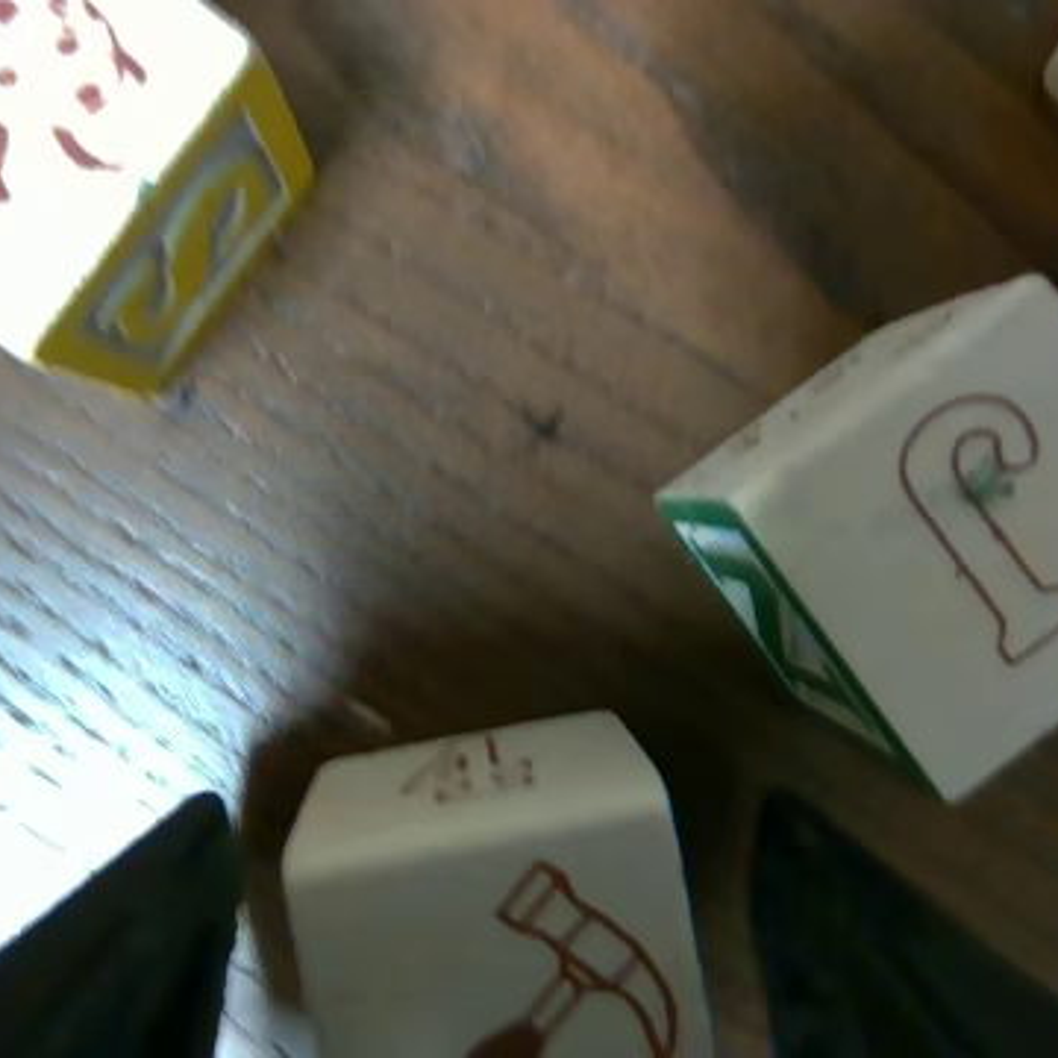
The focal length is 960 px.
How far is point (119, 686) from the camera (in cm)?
10.1
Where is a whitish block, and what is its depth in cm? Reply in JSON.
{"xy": [480, 856], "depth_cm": 7.3}
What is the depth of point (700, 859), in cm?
10.2
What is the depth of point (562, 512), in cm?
10.1
